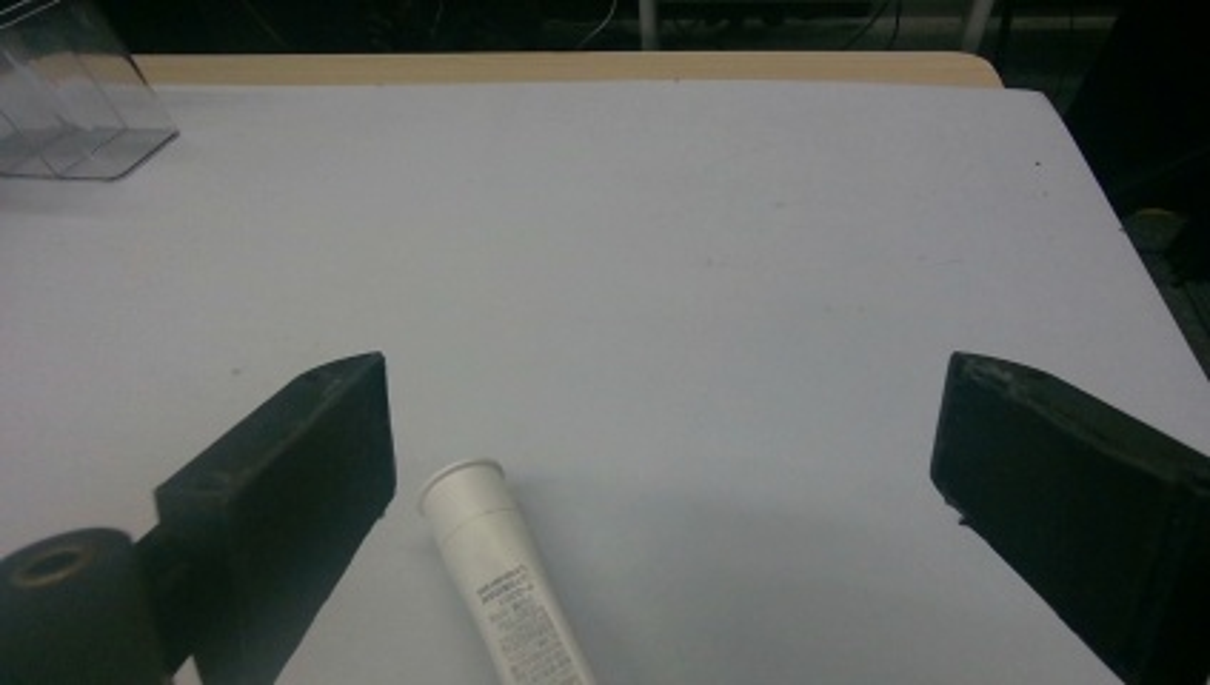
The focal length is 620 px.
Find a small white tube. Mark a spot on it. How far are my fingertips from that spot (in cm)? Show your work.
Where the fingertips would meet: at (653, 377), depth ~ 11.2 cm
Small white tube: at (500, 586), depth ~ 15.3 cm
Ahead = object depth - fingertip depth = 15.3 - 11.2 = 4.1 cm
Right of the fingertips ~ -3.4 cm
Down from the fingertips ~ 5.4 cm
Total distance = sqrt(ahead**2 + right**2 + down**2) = sqrt(4.1**2 + (-3.4)**2 + 5.4**2) = 7.6 cm
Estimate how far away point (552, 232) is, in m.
0.286
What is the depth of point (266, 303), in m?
0.272
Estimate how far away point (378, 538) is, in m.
0.191
